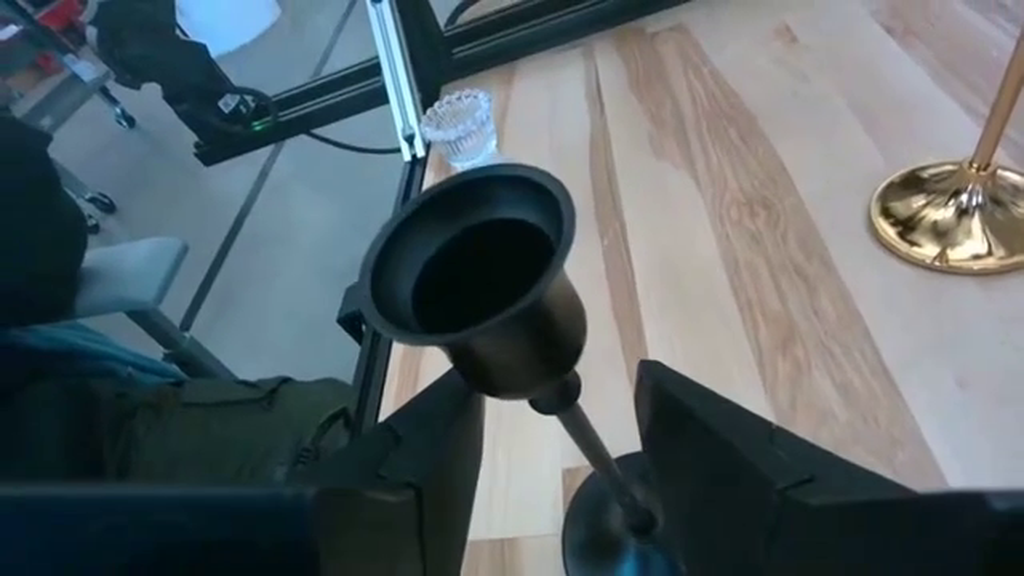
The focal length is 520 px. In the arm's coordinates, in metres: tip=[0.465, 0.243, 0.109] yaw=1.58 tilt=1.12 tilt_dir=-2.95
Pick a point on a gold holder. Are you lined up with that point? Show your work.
Gold holder: pixel (948, 207)
Going straight down, the gripper lands at: (563, 380)
Error right in the picture ≈ 0.147 m
Error up in the picture ≈ 0.117 m
Picture right, in the arm's axes = (cos(yaw), sin(yaw)) = (cos(1.58), sin(1.58)) = (-0.009, 1.000)
Picture up, in the arm's axes = (-sin(yaw), cos(yaw)) = (-1.000, -0.009)
Move = error right × picture right + error up × picture up = 0.147 × (-0.009, 1.000) + 0.117 × (-1.000, -0.009) = (-0.118, 0.146) m
New position = tip + move = (0.465, 0.243) + (-0.118, 0.146) = (0.347, 0.389) m
Distance to move = √((-0.118)² + 0.146²) = 0.188 m
Lined up (within 0.02 m)? 0.188 ≥ 0.02, so no
